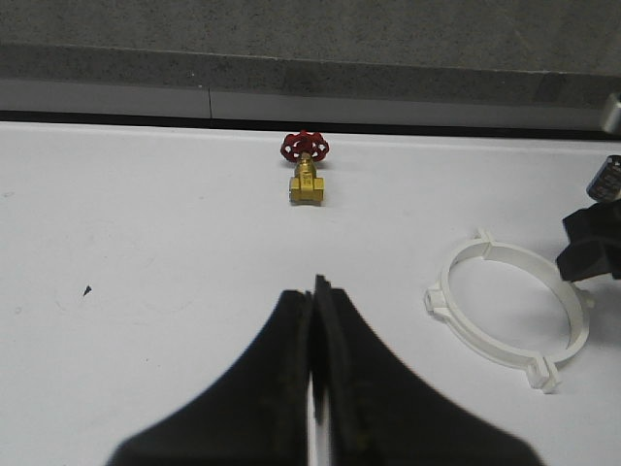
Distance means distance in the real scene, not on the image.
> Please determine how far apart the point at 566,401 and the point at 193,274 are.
12.3 in
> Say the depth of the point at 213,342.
14.7 in
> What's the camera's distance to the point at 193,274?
16.5 in
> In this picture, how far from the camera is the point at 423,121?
23.1 in
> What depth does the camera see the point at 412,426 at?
2.5 in
